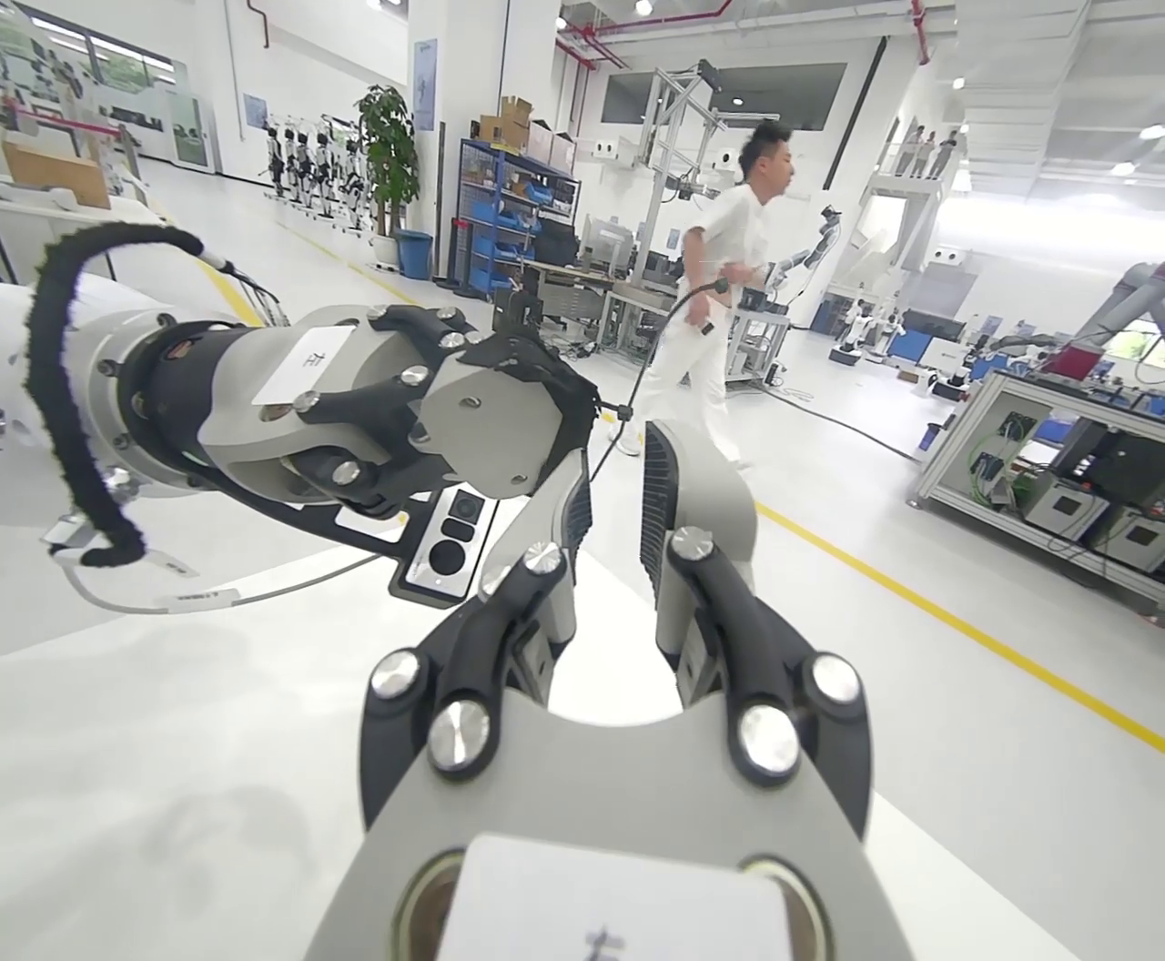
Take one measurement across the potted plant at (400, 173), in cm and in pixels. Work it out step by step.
Real size ≈ 51.1 cm
Endpoints: (369, 177), (418, 172)
Size in pixels = √((418 − 369)² + (177 − 172)²) = 49 px
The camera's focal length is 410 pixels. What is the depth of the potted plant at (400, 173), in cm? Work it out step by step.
Depth = focal length × real size ÷ size in pixels = 410 × 51.1 ÷ 49 = 427.6 cm
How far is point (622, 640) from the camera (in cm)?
44.4
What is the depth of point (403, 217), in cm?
481.6
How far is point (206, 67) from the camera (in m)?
4.582
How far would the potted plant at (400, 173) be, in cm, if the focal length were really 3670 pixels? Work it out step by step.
Depth = focal length × real size ÷ size in pixels = 3670 × 51.1 ÷ 49 = 3827.3 cm
